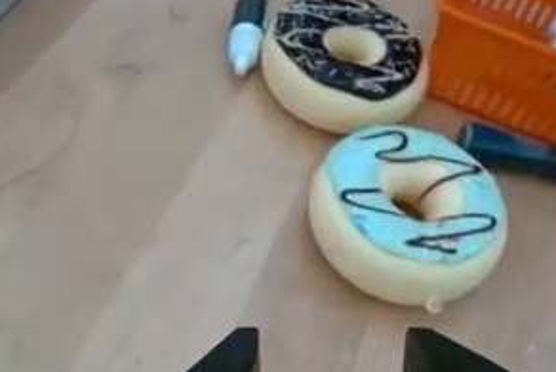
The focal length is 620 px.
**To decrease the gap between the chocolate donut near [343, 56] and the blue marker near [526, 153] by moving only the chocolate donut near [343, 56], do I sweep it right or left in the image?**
right

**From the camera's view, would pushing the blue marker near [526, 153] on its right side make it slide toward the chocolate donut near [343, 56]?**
yes

